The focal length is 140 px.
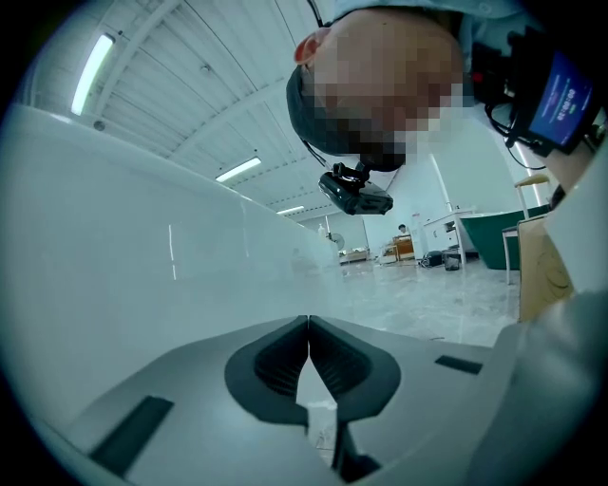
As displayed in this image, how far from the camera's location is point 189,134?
1763mm

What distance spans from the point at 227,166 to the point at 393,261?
490.1 centimetres

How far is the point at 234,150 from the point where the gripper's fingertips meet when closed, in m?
3.473

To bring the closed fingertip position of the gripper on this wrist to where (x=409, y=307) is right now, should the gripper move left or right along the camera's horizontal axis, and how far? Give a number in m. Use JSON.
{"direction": "right", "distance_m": 0.808}

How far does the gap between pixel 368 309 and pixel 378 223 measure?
4.573 meters

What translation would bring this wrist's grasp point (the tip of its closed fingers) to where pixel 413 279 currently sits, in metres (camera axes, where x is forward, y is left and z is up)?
(1.522, -1.421, -0.416)

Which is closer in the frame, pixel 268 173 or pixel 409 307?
pixel 409 307

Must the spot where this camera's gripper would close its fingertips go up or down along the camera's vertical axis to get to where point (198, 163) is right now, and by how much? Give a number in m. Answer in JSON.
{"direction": "up", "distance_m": 1.864}

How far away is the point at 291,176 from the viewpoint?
12.459ft

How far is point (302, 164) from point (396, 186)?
3265mm

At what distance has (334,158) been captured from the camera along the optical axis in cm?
327.2

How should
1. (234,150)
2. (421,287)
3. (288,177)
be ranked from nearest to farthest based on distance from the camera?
(421,287) → (234,150) → (288,177)

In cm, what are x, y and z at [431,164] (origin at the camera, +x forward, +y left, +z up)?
(231.1, -274.3, 175.3)

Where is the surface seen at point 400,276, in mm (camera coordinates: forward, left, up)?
(1965, -1449, -500)

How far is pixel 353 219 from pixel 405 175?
228.0 centimetres

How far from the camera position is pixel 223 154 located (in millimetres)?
2512

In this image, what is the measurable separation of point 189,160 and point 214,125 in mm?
1266

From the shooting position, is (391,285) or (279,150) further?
(279,150)

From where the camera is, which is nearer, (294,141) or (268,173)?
(294,141)

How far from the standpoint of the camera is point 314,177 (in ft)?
13.406

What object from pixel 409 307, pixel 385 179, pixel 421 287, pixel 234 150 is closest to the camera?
pixel 409 307

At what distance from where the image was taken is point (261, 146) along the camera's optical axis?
2587mm

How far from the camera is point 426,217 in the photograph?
2956 mm

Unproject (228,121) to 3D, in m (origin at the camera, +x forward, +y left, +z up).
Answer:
(1.813, 1.318, 2.077)

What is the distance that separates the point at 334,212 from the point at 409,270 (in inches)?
134.76

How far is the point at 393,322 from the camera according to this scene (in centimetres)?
80.6

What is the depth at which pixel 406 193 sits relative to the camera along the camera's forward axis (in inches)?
146.12
